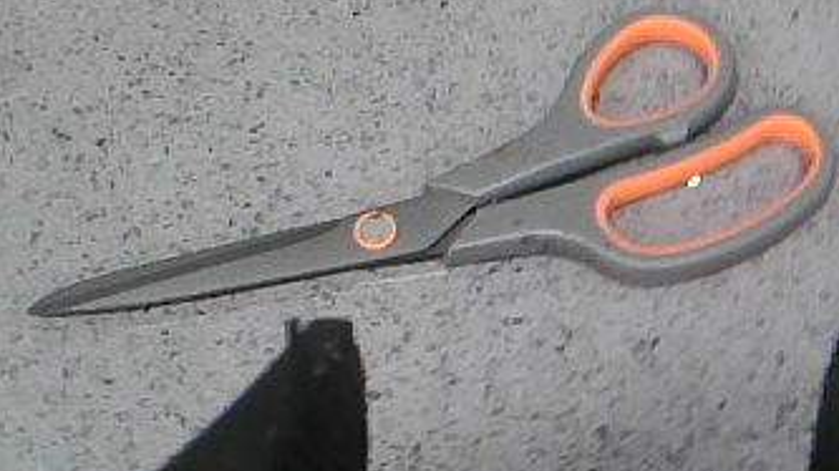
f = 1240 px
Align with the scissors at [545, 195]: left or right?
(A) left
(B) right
(A)

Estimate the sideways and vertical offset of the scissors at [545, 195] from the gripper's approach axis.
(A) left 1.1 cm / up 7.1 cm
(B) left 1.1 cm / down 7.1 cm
(B)

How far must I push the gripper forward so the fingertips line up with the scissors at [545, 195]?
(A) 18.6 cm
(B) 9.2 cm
(A)

